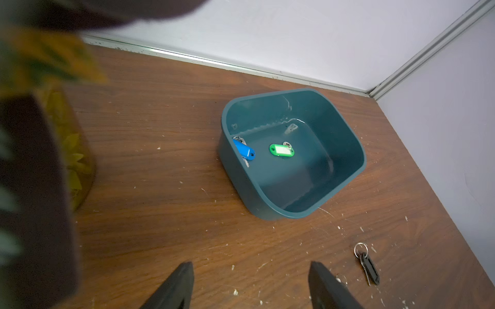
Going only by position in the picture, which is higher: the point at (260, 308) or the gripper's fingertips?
The gripper's fingertips are higher in the picture.
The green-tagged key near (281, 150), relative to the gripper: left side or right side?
Looks like right.
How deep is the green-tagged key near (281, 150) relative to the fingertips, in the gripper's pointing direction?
The green-tagged key near (281, 150): 22.6 centimetres.
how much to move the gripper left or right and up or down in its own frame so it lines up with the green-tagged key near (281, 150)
Move the gripper 5.9 centimetres right and 2.9 centimetres down.
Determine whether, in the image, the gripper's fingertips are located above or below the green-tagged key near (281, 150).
The gripper's fingertips appear below the green-tagged key near (281, 150) in the image.
